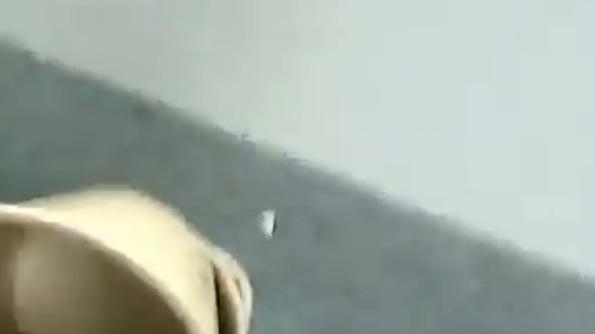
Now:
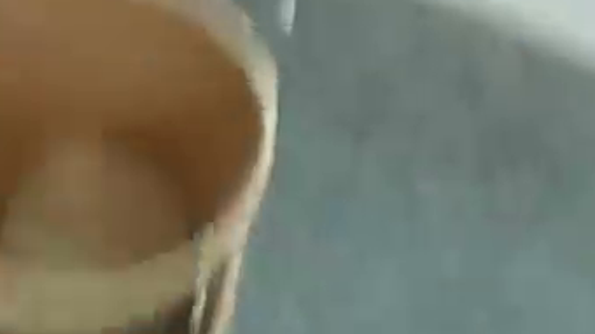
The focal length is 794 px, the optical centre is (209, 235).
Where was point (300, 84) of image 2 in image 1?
[284, 289]
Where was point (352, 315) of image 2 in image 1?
out of view
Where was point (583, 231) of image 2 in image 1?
out of view
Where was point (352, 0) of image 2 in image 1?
[327, 216]
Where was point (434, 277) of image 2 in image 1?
out of view
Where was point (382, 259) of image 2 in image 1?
out of view
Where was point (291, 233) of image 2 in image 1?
out of view
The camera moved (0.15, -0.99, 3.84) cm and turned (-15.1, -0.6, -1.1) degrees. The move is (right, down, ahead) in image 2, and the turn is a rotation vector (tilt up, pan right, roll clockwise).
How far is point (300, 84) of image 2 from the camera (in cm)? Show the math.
In image 1: (284, 289)
Lens distortion: small
Corrected for the turn = (284, 289) rotated by (15.1, 0.6, 1.1) degrees = (295, 79)
Disparity in x = 295 - 300 = -5 px, too small to triangulate
Depth ≈ 39.7 cm
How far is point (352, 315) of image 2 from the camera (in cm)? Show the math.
In image 1: out of view, so can't triangulate
Depth ≈ 34.5 cm
